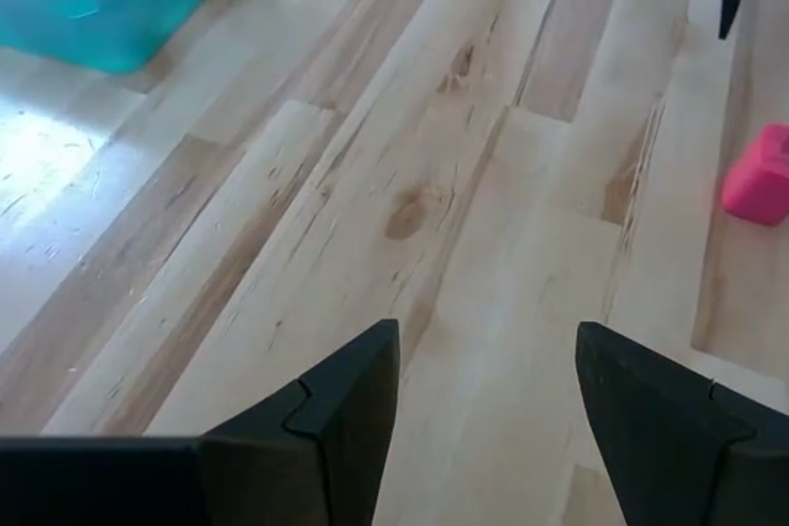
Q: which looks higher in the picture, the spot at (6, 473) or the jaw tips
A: the jaw tips
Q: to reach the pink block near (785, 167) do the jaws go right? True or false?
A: true
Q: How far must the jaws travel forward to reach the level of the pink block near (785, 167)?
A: 0.134 metres
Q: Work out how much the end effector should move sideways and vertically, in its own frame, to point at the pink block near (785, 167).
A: right by 0.155 metres; up by 0.023 metres
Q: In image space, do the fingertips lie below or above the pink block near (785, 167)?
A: below
